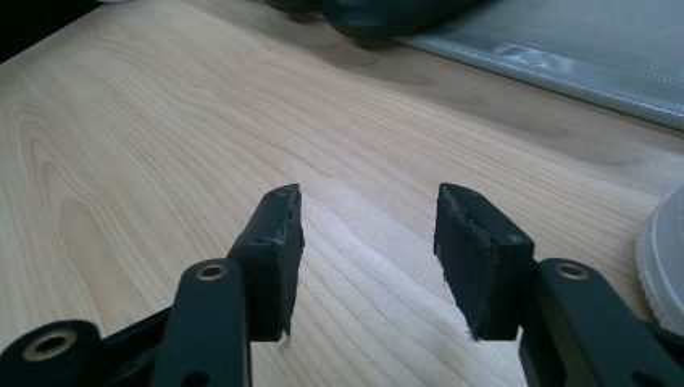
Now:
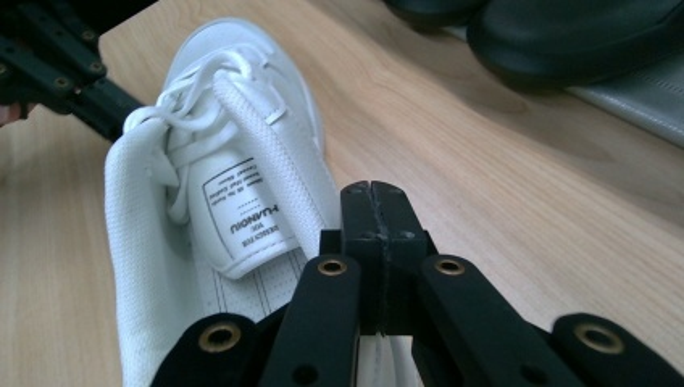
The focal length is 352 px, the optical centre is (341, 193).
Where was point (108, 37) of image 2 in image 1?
[10, 62]
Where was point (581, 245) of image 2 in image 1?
[414, 140]
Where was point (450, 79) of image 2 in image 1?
[320, 50]
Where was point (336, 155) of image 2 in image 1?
[229, 117]
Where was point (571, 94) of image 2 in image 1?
[407, 46]
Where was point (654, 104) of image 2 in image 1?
[458, 41]
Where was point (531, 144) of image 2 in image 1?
[379, 83]
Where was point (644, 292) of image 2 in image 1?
[455, 160]
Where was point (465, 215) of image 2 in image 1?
[331, 138]
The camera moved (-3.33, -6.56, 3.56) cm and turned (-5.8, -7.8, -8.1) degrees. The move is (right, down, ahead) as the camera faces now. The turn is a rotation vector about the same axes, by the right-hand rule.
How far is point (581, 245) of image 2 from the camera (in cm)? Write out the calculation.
Same point in image 1: (414, 140)
Lens distortion: small
Without the rotation = (414, 140) rotated by (5.8, 7.8, 8.1) degrees = (478, 115)
Parallax in y = 115 − 245 = -130 px
Pixels from centre = 115 − 193 = -78 px
Depth = (focal length × move down − pixels from centre × move ahead) ÷ parallax = (352 × (-6.56) − (-78) × 3.56) ÷ (-130) = (-2309.12 − (-277.68)) ÷ (-130) = -2031.44 ÷ (-130) = 15.6 cm
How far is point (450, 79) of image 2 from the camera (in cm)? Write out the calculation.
Same point in image 1: (320, 50)
Lens distortion: small
Without the rotation = (320, 50) rotated by (5.8, 7.8, 8.1) degrees = (392, 8)
Parallax in y = 8 − 79 = -71 px
Pixels from centre = 8 − 193 = -185 px
Depth = (focal length × move down − pixels from centre × move ahead) ÷ parallax = (352 × (-6.56) − (-185) × 3.56) ÷ (-71) = (-2309.12 − (-658.6)) ÷ (-71) = -1650.52 ÷ (-71) = 23.2 cm
